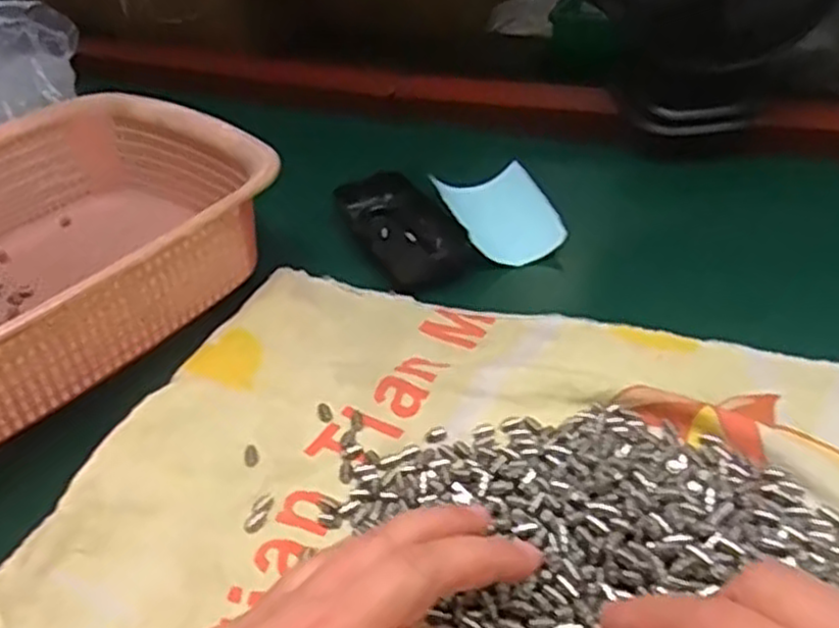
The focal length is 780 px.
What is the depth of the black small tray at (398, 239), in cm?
49.0
